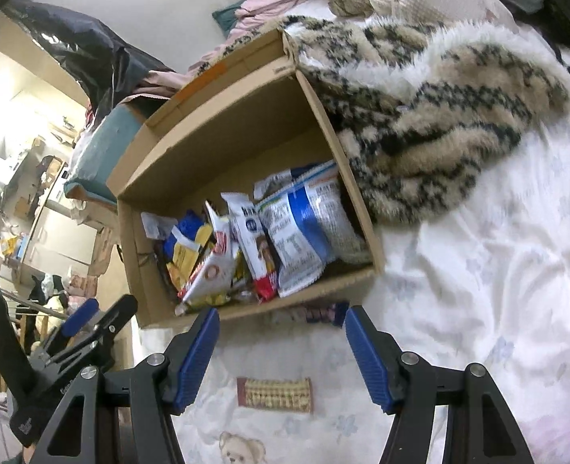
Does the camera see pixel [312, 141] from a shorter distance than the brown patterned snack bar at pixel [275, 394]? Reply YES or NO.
NO
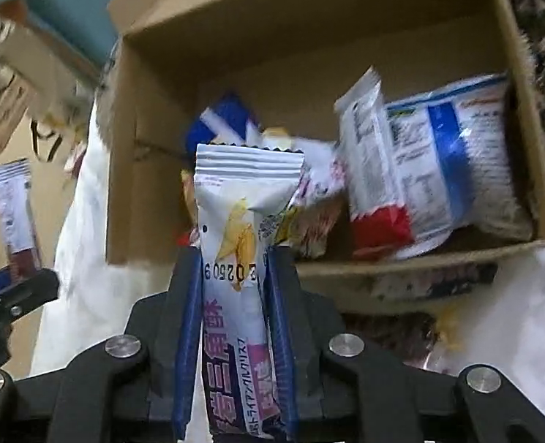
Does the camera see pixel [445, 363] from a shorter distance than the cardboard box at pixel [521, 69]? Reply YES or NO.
NO
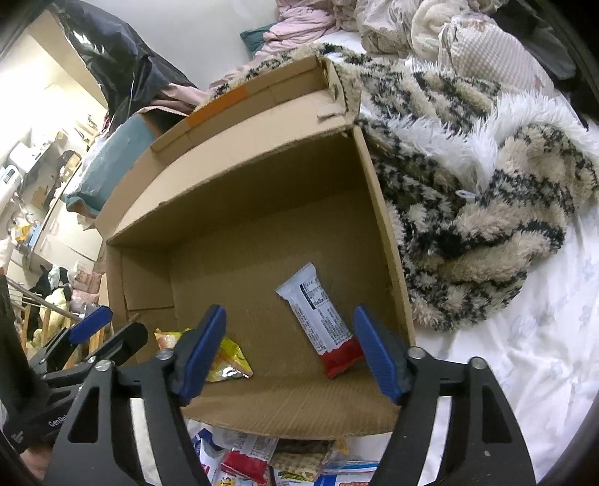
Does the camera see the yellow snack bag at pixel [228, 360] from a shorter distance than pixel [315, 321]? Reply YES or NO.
NO
